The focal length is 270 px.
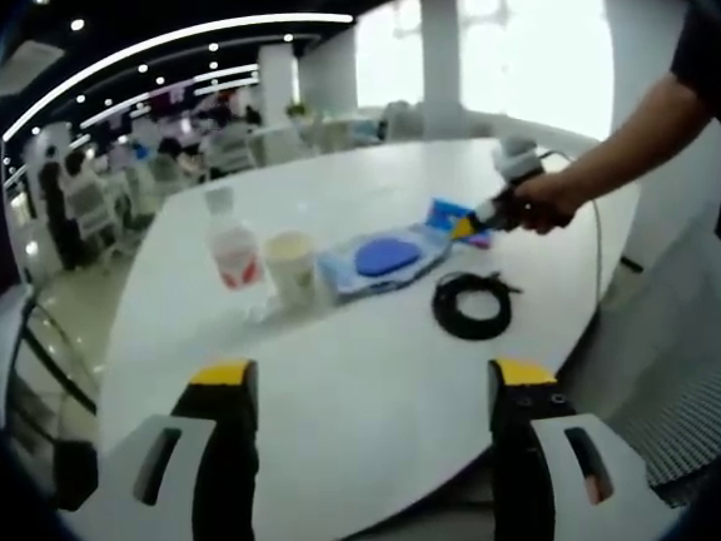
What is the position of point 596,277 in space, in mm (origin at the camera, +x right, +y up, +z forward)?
(426, -22, 340)

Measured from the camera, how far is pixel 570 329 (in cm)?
26.7

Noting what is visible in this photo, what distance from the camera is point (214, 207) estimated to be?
0.806ft

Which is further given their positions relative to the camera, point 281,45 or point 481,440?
point 281,45

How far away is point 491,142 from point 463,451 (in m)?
1.858

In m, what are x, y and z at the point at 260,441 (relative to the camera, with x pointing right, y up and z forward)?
(-0.092, -0.159, 0.197)

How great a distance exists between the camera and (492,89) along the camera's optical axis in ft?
6.698

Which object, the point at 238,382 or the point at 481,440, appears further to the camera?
the point at 481,440

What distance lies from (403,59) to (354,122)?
4.664 feet

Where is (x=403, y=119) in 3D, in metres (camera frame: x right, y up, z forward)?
(0.395, 1.391, 2.156)

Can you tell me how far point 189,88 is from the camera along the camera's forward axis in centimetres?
198.6

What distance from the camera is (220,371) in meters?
0.100

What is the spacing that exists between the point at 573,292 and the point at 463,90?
2.997 metres

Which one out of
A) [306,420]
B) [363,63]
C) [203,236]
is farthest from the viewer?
[363,63]

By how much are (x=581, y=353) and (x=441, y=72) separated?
3361 mm

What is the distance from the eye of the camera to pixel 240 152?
8.822 feet

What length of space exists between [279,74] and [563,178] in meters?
6.137

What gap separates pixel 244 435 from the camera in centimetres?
7.3

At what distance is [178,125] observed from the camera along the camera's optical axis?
2250 mm

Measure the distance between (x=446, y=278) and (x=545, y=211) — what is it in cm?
17.8

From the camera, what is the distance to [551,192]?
0.872ft

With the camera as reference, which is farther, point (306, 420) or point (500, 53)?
point (500, 53)

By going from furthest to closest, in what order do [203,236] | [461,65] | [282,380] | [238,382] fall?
[461,65]
[203,236]
[282,380]
[238,382]
